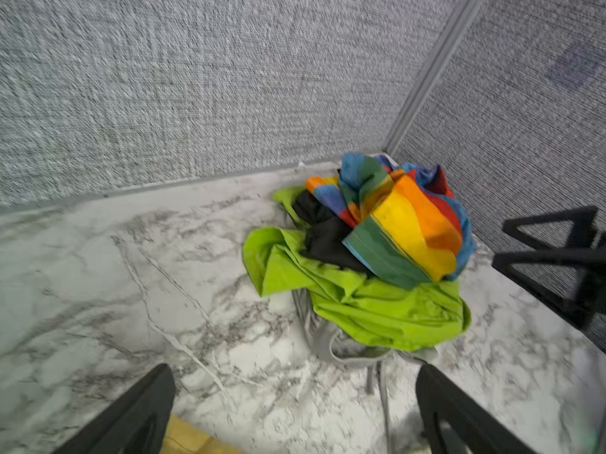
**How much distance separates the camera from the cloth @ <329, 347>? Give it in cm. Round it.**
Relative to the camera, the cloth @ <329, 347> sits at a depth of 33 centimetres.

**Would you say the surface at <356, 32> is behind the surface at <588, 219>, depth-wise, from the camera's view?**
yes

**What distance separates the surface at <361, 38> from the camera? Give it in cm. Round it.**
Measured from the camera, the surface at <361, 38> is 57 centimetres away.

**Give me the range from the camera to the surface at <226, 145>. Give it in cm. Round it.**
The range from the camera to the surface at <226, 145> is 55 centimetres.

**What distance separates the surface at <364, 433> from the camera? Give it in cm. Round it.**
In this image, the depth of the surface at <364, 433> is roughly 32 centimetres.

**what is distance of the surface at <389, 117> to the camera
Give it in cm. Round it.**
The camera sees the surface at <389, 117> at a depth of 81 centimetres.

